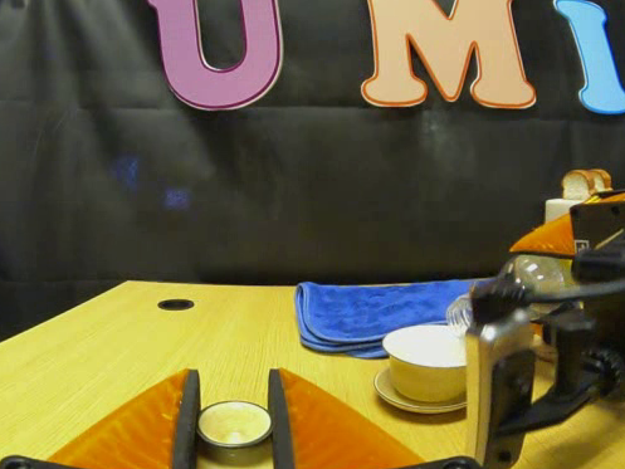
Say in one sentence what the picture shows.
The picture shows a robot gripper's view of a wooden table with cups, a blue cloth and another robot arm, in front of a black backdrop with colourful letters.
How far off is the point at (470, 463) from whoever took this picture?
7.8 centimetres
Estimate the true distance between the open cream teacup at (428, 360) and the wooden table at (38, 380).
30.7 centimetres
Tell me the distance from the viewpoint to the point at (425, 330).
32.1 centimetres
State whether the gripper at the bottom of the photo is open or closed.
It is open.
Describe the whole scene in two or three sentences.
A light wooden table holds a small round cup between two orange gripper fingers, a white bowl-shaped cup on a saucer, and a folded blue cloth. Part of another robot arm reaches in from the right, with what looks like a toaster holding bread behind it. A black sheet with large colourful letters hangs in the background.
